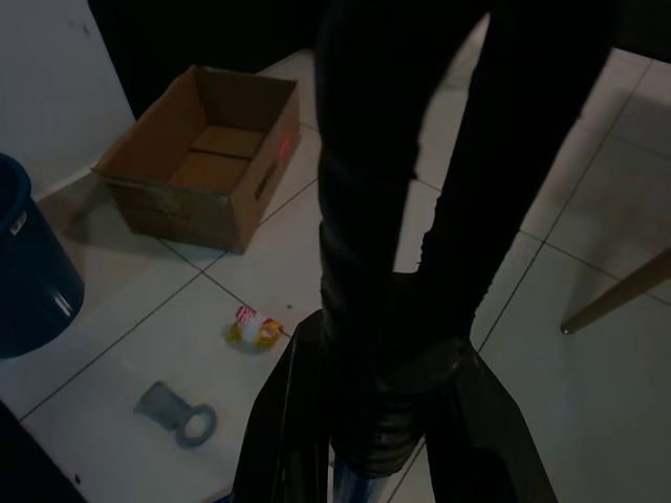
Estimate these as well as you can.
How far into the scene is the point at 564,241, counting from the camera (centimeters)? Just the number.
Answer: 101.5
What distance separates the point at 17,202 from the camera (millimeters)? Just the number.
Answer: 682
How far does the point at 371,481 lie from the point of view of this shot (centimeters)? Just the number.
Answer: 9.2
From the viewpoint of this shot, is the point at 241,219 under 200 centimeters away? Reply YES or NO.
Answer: YES
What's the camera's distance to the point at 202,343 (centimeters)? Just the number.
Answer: 82.9
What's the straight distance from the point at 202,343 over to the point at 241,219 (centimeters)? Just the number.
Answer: 26.4
